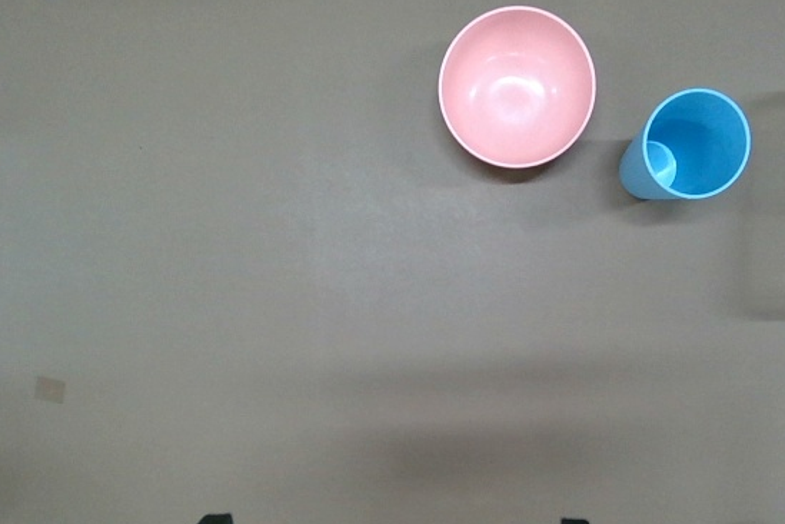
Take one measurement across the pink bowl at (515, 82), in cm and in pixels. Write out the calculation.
Real size ≈ 13.5 cm
Opposite edges: (439, 87), (594, 87)
Size in pixels = 594 - 439 = 155 px
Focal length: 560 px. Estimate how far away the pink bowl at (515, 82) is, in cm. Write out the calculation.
Distance from the camera = focal length * real size / size in pixels = 560 * 13.5 / 155 = 48.8 cm
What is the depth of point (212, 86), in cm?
53.2
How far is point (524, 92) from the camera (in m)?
0.51
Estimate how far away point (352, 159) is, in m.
0.54
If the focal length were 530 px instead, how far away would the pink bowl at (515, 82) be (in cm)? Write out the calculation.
Distance from the camera = focal length * real size / size in pixels = 530 * 13.5 / 155 = 46.2 cm
